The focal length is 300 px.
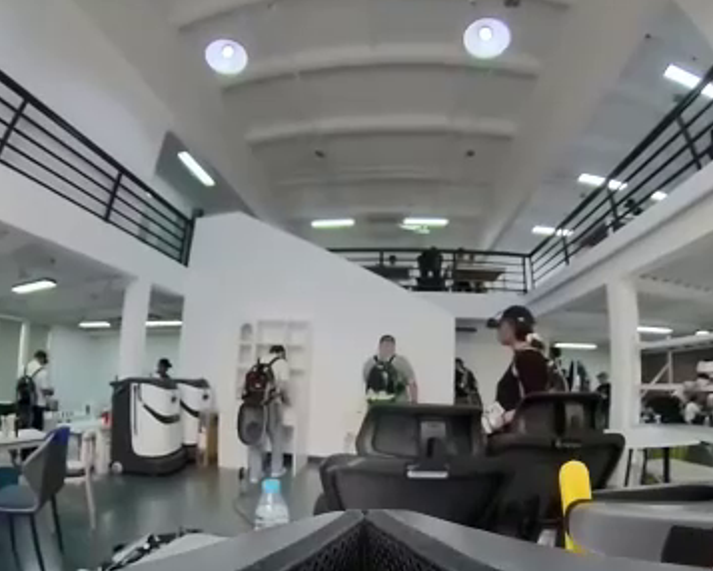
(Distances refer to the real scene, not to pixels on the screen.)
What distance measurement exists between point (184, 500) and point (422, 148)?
6.583 metres

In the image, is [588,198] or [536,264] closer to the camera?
[588,198]

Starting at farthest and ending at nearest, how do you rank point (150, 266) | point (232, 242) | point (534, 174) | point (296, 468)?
1. point (534, 174)
2. point (232, 242)
3. point (150, 266)
4. point (296, 468)

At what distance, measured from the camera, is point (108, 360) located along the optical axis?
411.3cm

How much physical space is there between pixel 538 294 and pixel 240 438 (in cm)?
495.8

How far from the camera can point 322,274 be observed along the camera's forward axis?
4114mm

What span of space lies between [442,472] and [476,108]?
599.9 centimetres

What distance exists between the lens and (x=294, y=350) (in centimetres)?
369.5

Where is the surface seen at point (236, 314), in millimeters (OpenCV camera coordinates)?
(-1594, 342, 3888)

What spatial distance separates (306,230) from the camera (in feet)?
24.828

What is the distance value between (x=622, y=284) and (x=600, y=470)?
313.4cm

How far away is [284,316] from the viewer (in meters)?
3.873

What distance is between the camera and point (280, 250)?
167.47 inches

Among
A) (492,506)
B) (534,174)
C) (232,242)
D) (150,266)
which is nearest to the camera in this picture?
(492,506)

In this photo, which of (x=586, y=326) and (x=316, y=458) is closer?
(x=316, y=458)

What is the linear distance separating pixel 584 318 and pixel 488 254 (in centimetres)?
215.3

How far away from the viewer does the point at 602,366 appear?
4917 mm

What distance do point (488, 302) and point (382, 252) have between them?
6.982 ft

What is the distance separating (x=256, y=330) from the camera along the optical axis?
12.386ft

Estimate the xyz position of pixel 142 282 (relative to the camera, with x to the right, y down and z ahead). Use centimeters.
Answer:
(-270.3, -15.8, 346.3)

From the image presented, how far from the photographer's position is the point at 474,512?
677mm

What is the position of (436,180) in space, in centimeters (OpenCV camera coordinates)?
(169.0, -230.3, 653.9)
